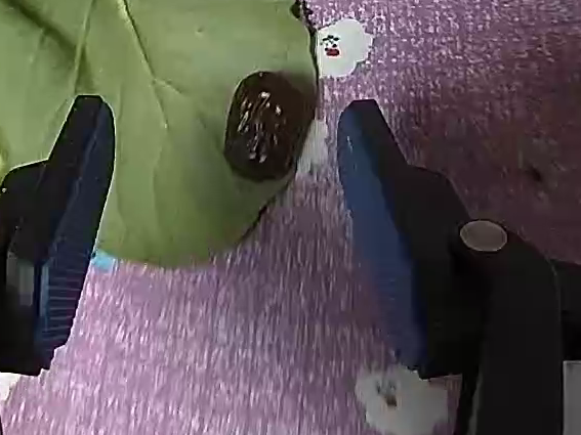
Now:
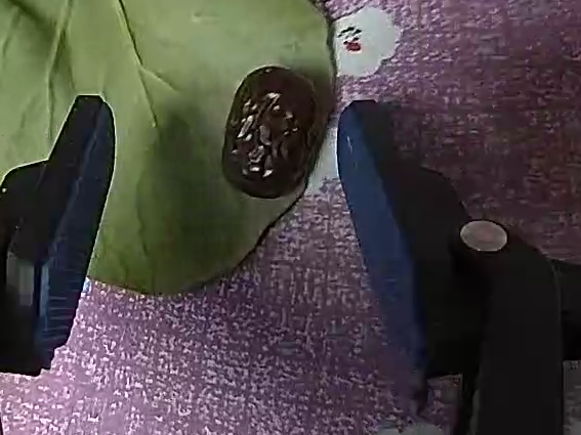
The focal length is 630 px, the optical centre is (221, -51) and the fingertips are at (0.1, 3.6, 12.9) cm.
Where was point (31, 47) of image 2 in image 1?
[56, 63]
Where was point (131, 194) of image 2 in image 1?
[148, 185]
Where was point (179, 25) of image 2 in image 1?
[184, 39]
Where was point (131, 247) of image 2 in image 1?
[150, 229]
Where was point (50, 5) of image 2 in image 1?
[71, 26]
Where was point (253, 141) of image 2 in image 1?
[249, 133]
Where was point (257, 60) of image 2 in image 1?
[251, 67]
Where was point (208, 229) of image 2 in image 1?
[214, 211]
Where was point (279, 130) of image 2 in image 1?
[270, 123]
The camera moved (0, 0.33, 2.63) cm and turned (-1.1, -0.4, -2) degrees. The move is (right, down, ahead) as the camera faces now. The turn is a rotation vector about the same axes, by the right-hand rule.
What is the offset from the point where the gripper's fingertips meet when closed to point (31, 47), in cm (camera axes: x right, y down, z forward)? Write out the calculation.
Same point in image 1: (56, 63)
Lens distortion: small
Corrected for the turn = (56, 63) rotated by (1.1, 0.4, 2) degrees = (58, 45)
Shift in x = 58 − 31 = 27 px
Pixels from centre = 58 − 221 = -163 px
Depth = (focal length × move right − pixels from centre × move ahead) ÷ shift = (630 × 0 − (-163) × 2.63) ÷ 27 = (0 − (-428.69)) ÷ 27 = 428.69 ÷ 27 = 15.9 cm
Right of the camera ≈ -5.0 cm
Down from the camera ≈ 2.6 cm
From the fingertips = (right, down, depth) − fingertips = (-5.0, 2.6, 15.9) − (0.1, 3.6, 12.9) = (-5.1, -1.0, 3.0) cm
If I closed now, would that point be between the fingertips? no
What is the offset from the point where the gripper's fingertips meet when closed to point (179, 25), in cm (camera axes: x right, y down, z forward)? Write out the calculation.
Same point in image 1: (184, 39)
Lens distortion: small
Corrected for the turn = (184, 39) rotated by (1.1, 0.4, 2) degrees = (186, 25)
Shift in x = 186 − 179 = 7 px, too small to triangulate
Depth by eye ≈ 15.6 cm
Right of the camera = (x − centre x) × depth ÷ focal length = (179 − 221) × 15.6 ÷ 630 = -1.0 cm
Down from the camera = (y − centre y) × depth ÷ focal length = (25 − (-51)) × 15.6 ÷ 630 = 1.9 cm
From the fingertips = (right, down, depth) − fingertips = (-1.0, 1.9, 15.6) − (0.1, 3.6, 12.9) = (-1.1, -1.7, 2.7) cm
If I closed now, would that point be between the fingertips? no
